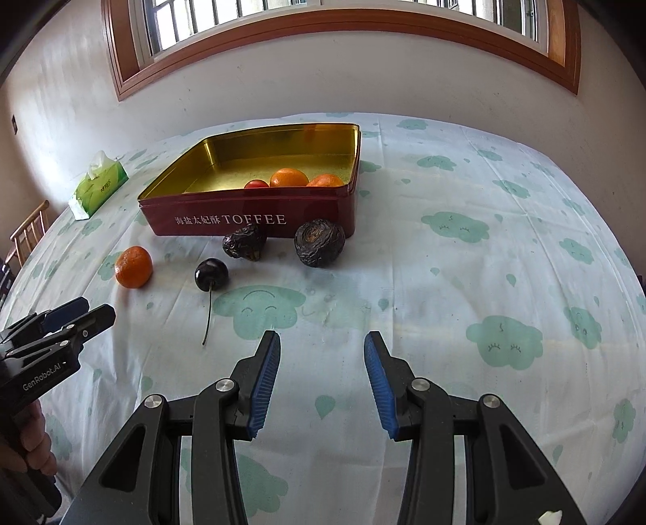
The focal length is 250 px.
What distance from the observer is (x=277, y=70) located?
0.491 m

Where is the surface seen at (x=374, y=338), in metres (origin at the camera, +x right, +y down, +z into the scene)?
(0.024, 0.029, 0.110)

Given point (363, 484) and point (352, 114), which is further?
point (352, 114)

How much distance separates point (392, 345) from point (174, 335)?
0.157 m

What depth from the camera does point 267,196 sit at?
187mm

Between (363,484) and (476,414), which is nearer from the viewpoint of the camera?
(476,414)

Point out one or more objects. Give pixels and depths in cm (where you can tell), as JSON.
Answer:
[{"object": "cloth", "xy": [484, 283], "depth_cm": 17.0}, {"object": "wooden chair", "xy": [28, 232]}, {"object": "stem", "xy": [209, 308], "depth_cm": 17.0}, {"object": "green tissue pack", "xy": [98, 185]}, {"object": "tomato", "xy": [256, 183]}]

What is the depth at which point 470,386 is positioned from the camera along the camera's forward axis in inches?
4.82

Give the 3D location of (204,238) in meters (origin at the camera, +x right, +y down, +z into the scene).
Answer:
(-0.118, -0.036, 0.229)

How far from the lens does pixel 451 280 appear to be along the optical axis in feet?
0.573

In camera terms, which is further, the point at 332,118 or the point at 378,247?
the point at 332,118

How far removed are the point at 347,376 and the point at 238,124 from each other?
0.587m

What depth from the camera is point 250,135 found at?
0.312 m

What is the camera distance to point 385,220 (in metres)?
0.224

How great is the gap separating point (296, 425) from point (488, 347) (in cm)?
13.3

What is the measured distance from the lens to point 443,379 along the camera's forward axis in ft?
0.423

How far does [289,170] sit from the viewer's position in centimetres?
23.7

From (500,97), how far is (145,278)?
2.681 ft
